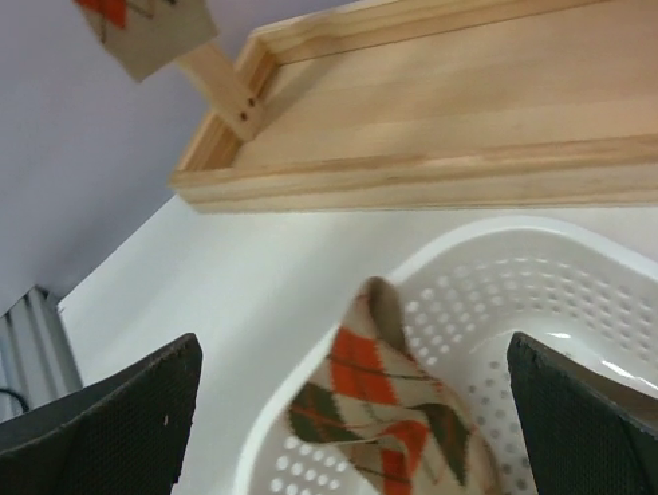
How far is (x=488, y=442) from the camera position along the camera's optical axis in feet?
0.984

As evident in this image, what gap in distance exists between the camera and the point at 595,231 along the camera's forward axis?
1.138ft

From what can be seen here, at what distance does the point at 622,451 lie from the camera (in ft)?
0.265

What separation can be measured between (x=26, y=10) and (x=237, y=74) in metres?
0.204

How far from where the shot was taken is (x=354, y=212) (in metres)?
0.466

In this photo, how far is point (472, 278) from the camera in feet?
1.000

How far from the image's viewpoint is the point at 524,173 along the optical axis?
353 mm

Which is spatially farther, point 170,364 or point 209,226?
point 209,226

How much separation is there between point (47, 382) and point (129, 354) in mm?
104

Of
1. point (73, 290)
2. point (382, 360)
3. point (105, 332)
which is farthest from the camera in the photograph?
point (73, 290)

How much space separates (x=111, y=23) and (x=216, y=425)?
288 mm

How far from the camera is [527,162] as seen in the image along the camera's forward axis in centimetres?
34.5

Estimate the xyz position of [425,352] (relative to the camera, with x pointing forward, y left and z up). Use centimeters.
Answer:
(32.6, -6.1, -6.6)

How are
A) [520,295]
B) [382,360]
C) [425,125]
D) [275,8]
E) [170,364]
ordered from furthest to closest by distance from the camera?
[275,8]
[425,125]
[520,295]
[382,360]
[170,364]

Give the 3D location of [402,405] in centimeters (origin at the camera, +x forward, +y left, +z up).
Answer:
(24.2, -3.5, -7.5)

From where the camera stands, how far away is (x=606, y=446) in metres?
0.086

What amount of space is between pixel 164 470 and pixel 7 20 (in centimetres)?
55.4

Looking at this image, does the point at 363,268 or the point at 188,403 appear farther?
the point at 363,268

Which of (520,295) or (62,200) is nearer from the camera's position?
(520,295)

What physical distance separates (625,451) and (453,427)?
17.2cm

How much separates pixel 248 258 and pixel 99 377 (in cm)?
18.4

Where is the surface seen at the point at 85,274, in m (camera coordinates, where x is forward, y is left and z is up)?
(0.682, 0.310, -0.035)

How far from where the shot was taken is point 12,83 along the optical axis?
0.551 meters
